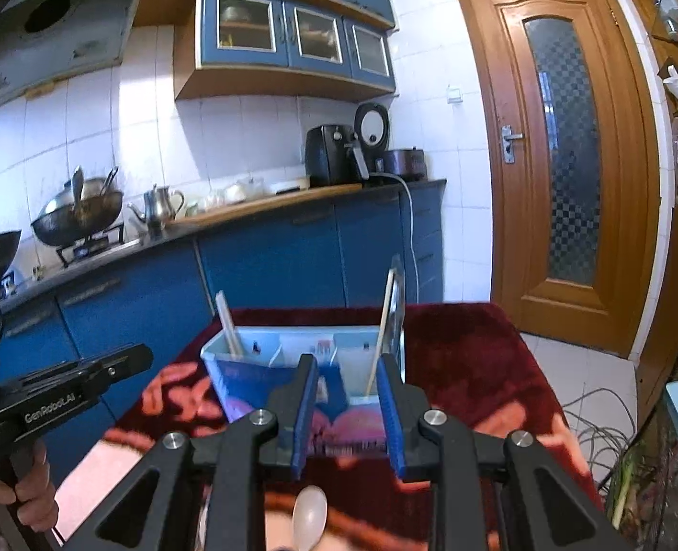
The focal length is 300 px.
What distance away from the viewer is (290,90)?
119.7cm

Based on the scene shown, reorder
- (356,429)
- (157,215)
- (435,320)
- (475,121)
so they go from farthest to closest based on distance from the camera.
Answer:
(475,121) → (157,215) → (435,320) → (356,429)

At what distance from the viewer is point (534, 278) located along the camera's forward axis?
3.952 ft

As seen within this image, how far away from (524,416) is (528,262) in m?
1.208

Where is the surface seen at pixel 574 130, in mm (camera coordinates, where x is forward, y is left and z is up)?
(844, -1011, 643)

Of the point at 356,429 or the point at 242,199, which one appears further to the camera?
the point at 242,199

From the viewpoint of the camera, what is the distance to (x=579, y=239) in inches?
39.09

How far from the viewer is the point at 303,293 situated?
915 mm

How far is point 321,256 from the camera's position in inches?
37.13

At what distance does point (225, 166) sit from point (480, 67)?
1280 millimetres

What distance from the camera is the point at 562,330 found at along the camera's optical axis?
3.727 ft

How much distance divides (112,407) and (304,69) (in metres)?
1.321

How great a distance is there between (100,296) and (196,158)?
769 millimetres

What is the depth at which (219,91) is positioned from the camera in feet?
3.241

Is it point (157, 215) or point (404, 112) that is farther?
point (404, 112)

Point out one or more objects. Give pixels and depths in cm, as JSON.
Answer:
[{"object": "white plastic spoon", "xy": [310, 518], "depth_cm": 17.8}]

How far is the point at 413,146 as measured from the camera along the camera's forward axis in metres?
1.476

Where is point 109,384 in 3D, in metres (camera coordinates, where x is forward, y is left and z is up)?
(0.129, 0.141, -0.064)
